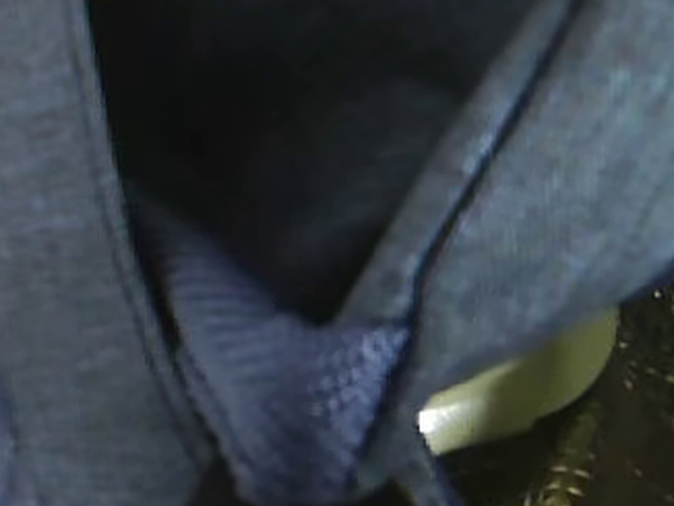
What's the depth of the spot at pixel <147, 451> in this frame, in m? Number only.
0.121
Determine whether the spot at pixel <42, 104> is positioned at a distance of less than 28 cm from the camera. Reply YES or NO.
YES
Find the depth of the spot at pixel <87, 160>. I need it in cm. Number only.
12.6
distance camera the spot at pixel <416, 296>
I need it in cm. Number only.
10.2
